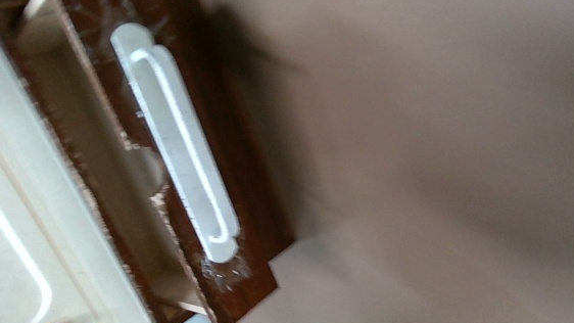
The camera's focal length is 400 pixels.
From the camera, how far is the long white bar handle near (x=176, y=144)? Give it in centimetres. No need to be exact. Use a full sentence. From where the picture was taken, the long white bar handle near (x=176, y=144) is about 32 centimetres away.
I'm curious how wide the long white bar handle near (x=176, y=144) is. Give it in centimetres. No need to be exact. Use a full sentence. The physical width of the long white bar handle near (x=176, y=144) comes out to 4 centimetres.
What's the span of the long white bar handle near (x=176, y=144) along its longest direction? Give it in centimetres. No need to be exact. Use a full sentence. The longest measurement of the long white bar handle near (x=176, y=144) is around 20 centimetres.
